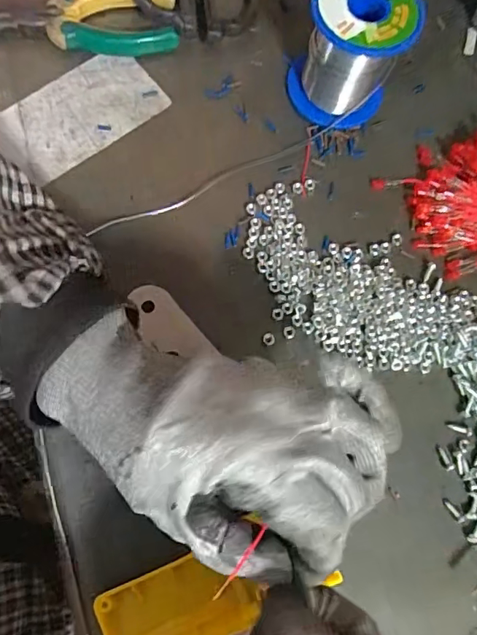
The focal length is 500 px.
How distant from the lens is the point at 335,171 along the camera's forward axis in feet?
1.131

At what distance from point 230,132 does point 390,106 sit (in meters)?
0.115

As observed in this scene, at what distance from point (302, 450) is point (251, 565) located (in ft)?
0.168

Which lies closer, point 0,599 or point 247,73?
point 0,599

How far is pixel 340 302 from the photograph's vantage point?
1.024 ft

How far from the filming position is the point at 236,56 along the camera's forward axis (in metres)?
0.357

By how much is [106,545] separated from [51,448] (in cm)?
6.4

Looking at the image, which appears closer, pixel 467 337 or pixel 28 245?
pixel 28 245

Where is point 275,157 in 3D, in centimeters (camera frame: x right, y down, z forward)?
(2.3, -10.5, 34.0)

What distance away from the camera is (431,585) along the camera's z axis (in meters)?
0.277

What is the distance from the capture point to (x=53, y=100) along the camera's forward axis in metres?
0.335

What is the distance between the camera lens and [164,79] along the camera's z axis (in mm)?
355

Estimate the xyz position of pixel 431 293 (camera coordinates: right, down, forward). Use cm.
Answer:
(12.0, -1.4, 32.6)

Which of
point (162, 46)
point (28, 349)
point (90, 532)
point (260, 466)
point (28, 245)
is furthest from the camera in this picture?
point (162, 46)

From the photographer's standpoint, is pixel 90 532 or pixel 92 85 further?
pixel 92 85

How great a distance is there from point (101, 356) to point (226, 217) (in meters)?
0.154

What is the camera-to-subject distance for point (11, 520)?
327 mm

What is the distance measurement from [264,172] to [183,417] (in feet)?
0.687

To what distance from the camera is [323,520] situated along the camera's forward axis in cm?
17.2

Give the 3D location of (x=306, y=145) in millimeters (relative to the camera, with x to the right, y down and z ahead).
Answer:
(44, -113, 343)

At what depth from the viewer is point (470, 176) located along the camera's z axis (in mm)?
347

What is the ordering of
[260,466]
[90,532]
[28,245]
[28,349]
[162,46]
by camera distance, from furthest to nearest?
[162,46] → [90,532] → [28,245] → [28,349] → [260,466]

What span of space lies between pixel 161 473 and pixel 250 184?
0.215m
